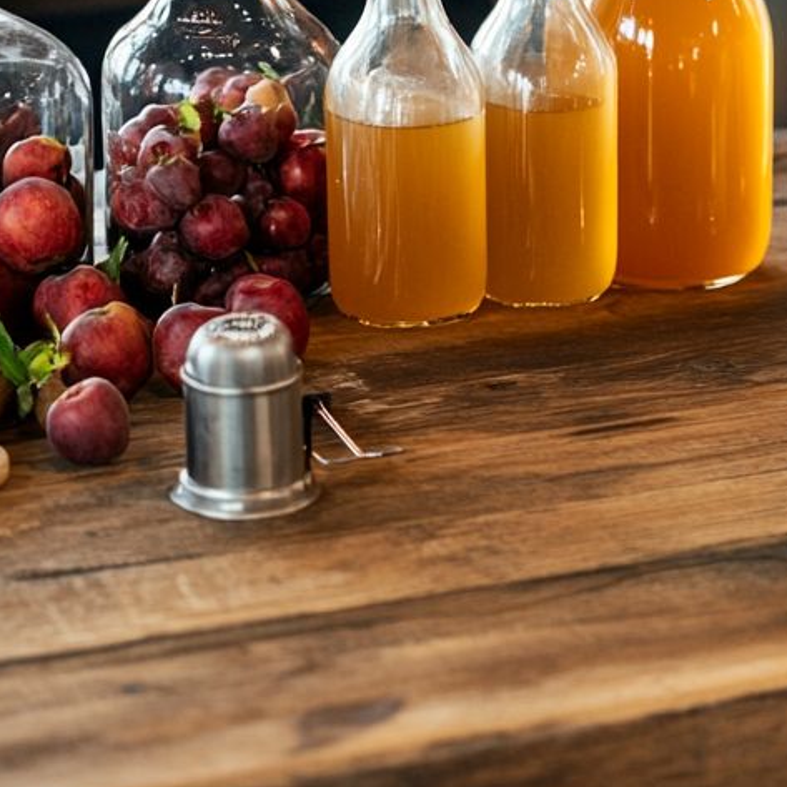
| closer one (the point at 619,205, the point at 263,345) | the point at 263,345 |
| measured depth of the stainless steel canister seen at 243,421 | 6.7 ft |
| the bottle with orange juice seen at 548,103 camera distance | 7.4 ft |
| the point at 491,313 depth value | 7.6 ft |
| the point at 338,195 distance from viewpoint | 7.4 ft |
